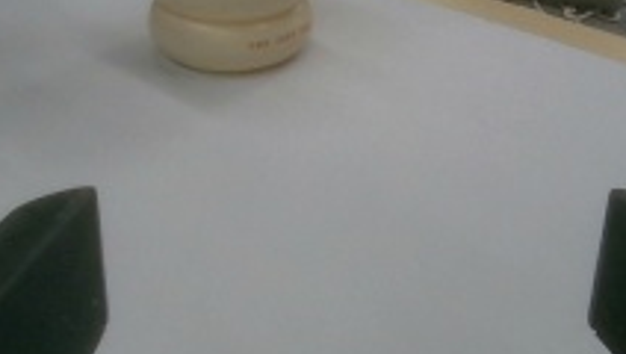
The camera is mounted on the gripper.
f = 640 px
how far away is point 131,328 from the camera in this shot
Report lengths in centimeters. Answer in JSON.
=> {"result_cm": 23.1}
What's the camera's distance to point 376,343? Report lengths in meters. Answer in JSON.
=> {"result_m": 0.231}
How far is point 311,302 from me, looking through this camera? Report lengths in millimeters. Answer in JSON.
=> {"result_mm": 245}
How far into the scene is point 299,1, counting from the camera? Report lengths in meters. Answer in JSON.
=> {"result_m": 0.385}
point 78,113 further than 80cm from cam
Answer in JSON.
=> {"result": false}
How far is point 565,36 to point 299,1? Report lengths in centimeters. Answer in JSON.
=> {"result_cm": 22.3}
